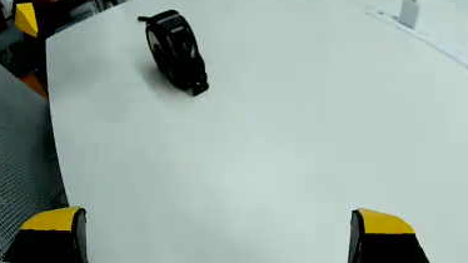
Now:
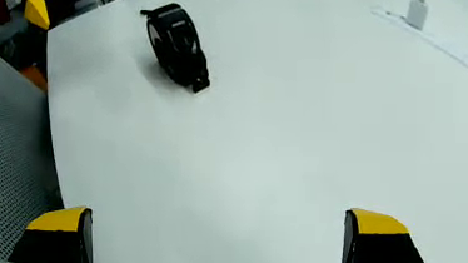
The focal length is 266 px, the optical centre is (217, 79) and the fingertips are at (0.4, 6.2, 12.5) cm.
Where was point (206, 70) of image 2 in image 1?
[205, 74]
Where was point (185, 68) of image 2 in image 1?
[184, 72]
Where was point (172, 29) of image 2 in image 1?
[171, 35]
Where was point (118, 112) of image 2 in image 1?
[117, 116]
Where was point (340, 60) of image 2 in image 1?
[336, 61]
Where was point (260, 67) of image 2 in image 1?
[257, 69]
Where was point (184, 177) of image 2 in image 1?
[187, 177]
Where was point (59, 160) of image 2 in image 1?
[63, 166]
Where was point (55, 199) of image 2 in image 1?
[60, 203]
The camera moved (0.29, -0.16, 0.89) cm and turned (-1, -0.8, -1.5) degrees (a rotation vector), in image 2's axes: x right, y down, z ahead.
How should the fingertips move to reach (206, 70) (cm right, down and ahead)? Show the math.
Same point in image 1: (205, 74)
Lens distortion: small
With the camera's turn undone = (205, 74) rotated by (1, 0.8, 1.5) degrees = (209, 69)
Shift in x = 209 - 206 = 3 px, too small to triangulate
Depth by eye ≈ 32.6 cm
Right of the camera = (x - centre x) · depth / focal length = (206 - 217) · 32.6 / 266 = -1.3 cm
Down from the camera = (y - centre y) · depth / focal length = (70 - 79) · 32.6 / 266 = -1.1 cm
From the fingertips = (right, down, depth) - fingertips = (-1.3, -1.1, 32.6) - (0.4, 6.2, 12.5) = (-1.7, -7.3, 20.1) cm
If I closed now, would that point be between the fingertips? no
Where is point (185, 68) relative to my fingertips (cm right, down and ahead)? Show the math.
Same point in image 1: (184, 72)
Lens distortion: small
With the camera's turn undone = (184, 72) rotated by (1, 0.8, 1.5) degrees = (188, 67)
Shift in x = 188 - 185 = 3 px, too small to triangulate
Depth by eye ≈ 31.8 cm
Right of the camera = (x - centre x) · depth / focal length = (185 - 217) · 31.8 / 266 = -3.8 cm
Down from the camera = (y - centre y) · depth / focal length = (68 - 79) · 31.8 / 266 = -1.3 cm
From the fingertips = (right, down, depth) - fingertips = (-3.8, -1.3, 31.8) - (0.4, 6.2, 12.5) = (-4.2, -7.5, 19.3) cm
If I closed now, would that point be between the fingertips? no
